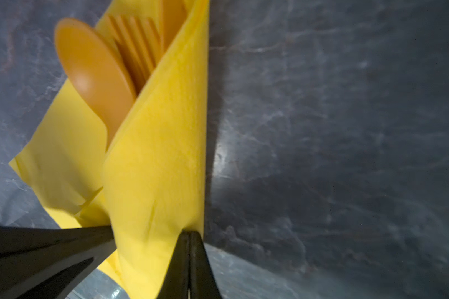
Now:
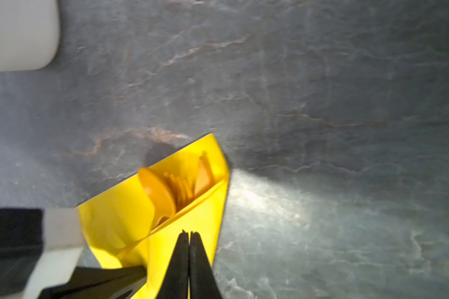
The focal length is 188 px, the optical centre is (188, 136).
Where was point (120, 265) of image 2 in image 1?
[79, 224]
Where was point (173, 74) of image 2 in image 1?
out of view
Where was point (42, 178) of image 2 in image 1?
out of view
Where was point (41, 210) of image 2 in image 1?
moved
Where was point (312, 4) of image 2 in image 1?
out of view
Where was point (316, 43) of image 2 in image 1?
out of view
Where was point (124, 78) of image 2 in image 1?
out of view
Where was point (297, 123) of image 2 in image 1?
out of view
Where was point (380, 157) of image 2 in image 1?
out of view
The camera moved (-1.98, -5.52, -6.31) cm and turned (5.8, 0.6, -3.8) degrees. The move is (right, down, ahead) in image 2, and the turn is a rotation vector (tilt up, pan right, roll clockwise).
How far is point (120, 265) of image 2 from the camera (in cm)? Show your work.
Same point in image 1: (79, 224)
Lens distortion: small, but non-square pixels can throw off triangulation
Estimated depth ≈ 20.7 cm
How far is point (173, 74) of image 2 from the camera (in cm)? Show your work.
Same point in image 1: out of view, so can't triangulate
Estimated depth ≈ 12.8 cm
